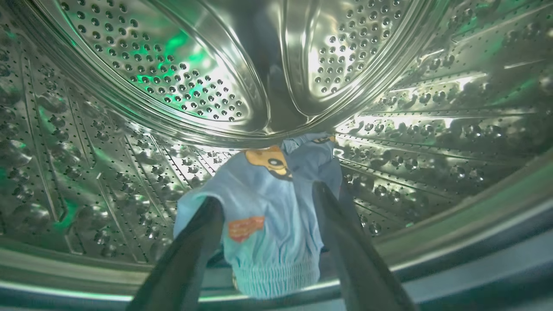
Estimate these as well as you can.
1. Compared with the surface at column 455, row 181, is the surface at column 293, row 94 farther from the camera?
Yes.
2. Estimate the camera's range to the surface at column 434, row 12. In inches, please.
9.6
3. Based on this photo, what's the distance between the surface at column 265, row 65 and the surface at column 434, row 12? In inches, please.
8.7
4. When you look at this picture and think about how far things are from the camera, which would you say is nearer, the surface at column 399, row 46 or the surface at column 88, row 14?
surface at column 88, row 14
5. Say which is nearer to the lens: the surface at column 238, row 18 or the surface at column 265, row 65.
surface at column 238, row 18
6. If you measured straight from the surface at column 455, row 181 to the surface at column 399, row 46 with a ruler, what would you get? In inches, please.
7.7
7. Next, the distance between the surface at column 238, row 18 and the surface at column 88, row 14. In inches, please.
7.0
